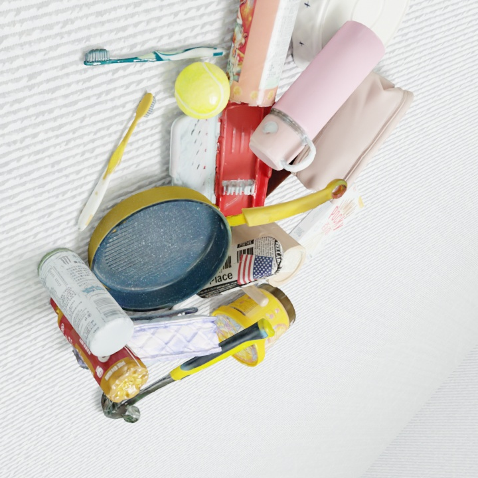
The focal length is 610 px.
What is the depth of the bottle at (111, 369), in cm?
76.8
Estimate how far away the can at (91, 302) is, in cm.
73.6
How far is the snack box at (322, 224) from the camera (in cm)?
110.7
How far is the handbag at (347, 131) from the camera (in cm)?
94.5
